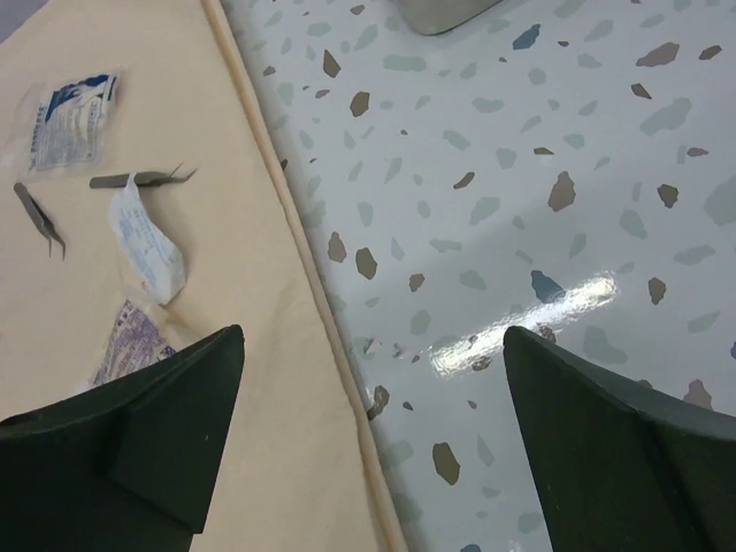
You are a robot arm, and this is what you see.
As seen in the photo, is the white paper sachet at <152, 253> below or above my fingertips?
Above.

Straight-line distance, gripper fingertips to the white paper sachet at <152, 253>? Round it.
~0.24 m.

